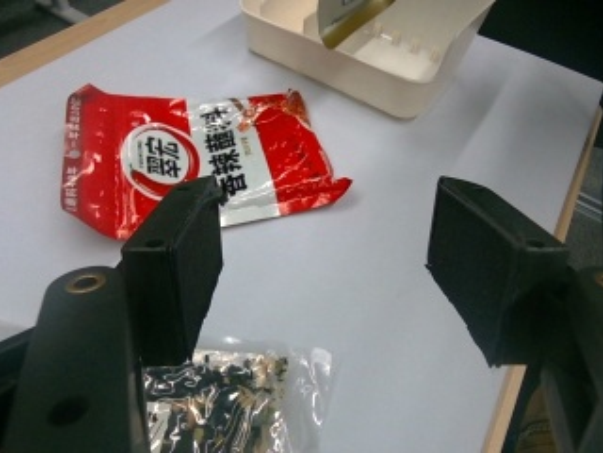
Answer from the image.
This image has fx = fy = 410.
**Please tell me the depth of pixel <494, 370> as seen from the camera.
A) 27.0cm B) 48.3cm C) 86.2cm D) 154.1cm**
A)

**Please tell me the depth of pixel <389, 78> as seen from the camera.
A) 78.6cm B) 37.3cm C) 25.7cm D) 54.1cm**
B)

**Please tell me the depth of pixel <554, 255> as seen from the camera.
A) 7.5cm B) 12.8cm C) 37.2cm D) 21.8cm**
A)

